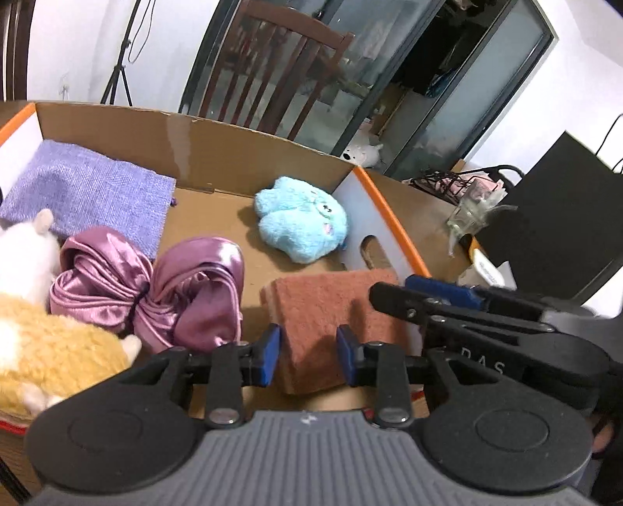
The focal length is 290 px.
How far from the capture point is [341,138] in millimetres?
1980

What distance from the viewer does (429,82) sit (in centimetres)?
249.8

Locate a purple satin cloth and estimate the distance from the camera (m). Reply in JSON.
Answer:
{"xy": [155, 288], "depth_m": 0.130}

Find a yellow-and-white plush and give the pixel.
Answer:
(46, 350)

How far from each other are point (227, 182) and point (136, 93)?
1.577 m

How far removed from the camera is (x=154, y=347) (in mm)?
121

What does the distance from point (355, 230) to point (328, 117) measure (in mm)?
1927

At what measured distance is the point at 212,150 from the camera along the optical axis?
23.9 cm

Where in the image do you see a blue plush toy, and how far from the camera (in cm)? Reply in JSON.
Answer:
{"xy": [301, 224], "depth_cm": 24.3}

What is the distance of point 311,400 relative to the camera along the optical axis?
0.563ft

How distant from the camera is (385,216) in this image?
0.250 m

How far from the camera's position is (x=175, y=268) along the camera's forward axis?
0.408 feet

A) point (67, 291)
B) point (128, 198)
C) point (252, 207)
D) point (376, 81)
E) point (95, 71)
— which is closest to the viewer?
point (67, 291)

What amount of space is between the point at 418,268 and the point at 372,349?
12.9 cm

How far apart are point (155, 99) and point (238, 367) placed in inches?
70.12

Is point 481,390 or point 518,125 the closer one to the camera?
point 481,390

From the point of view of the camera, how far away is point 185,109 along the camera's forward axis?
1498 mm

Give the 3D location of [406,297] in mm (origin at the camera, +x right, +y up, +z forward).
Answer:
(50, -19, 146)

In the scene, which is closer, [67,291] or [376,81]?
[67,291]

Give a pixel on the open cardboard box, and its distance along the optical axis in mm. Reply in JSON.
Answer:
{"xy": [233, 143], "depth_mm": 242}

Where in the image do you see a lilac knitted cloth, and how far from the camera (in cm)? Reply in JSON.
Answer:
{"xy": [85, 191], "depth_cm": 15.2}

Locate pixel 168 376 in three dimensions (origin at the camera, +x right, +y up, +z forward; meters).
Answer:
(-0.042, -0.034, 0.074)

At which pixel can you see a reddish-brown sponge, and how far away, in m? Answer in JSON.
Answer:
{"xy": [331, 311], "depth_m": 0.162}
